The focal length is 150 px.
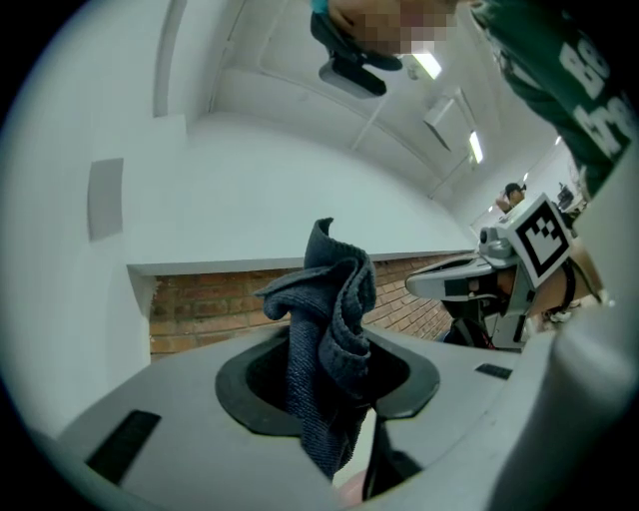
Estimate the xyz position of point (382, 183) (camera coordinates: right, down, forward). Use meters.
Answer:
(0.610, -0.738, 1.408)

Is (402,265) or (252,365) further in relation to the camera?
(402,265)

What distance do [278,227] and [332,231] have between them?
24.9 cm

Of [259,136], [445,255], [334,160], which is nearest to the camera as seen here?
[259,136]

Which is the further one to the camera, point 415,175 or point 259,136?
point 415,175

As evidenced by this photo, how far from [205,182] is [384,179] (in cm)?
166.7

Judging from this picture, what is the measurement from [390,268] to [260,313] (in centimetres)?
84.5

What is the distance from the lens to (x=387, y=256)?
2.791 ft

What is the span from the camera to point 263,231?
0.509 meters

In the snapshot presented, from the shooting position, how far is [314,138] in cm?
126.4

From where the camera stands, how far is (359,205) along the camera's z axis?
36.22 inches

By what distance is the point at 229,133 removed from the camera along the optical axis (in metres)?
0.751

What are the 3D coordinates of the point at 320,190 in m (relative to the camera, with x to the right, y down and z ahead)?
(-0.013, -0.365, 0.810)

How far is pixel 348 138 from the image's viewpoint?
146.8 centimetres

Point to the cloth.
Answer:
(334, 320)

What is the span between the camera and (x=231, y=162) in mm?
616

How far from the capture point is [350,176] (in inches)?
43.87

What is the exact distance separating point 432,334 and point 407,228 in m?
0.820
